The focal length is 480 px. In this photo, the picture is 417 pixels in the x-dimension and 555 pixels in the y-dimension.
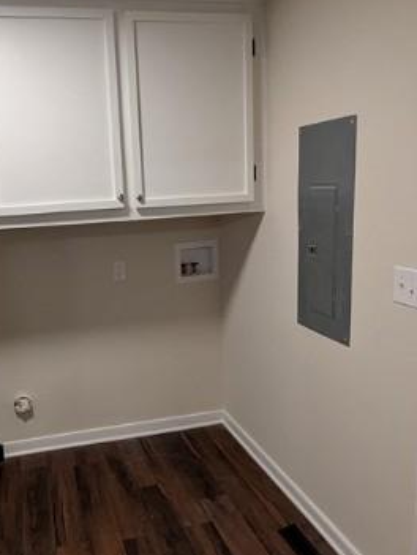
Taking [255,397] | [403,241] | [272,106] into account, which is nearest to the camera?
[403,241]

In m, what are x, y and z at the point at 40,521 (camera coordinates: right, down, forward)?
(-0.82, 1.18, 2.19)

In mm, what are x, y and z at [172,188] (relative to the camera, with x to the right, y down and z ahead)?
(-190, -421, 2308)

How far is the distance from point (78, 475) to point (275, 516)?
107cm

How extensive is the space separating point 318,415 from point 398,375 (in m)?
0.56

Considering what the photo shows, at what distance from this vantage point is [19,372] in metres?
2.66

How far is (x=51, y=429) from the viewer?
278cm

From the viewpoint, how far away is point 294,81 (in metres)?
2.15

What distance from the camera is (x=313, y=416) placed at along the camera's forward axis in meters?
2.23

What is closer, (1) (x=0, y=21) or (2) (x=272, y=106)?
(1) (x=0, y=21)

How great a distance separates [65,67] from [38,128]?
289 mm

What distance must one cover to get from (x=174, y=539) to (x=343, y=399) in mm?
968

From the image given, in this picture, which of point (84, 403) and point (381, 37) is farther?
point (84, 403)

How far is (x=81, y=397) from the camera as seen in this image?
111 inches

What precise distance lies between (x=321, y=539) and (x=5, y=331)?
1.89 meters

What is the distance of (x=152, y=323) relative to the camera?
291 cm

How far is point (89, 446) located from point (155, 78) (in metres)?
2.11

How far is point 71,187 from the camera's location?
213 centimetres

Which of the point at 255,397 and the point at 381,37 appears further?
the point at 255,397

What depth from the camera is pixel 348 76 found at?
1828 millimetres

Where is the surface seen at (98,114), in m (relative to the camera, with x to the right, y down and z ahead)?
(-0.51, -0.73, 2.13)

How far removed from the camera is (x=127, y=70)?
2.13 meters

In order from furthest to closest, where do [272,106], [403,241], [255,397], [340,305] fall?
[255,397] → [272,106] → [340,305] → [403,241]
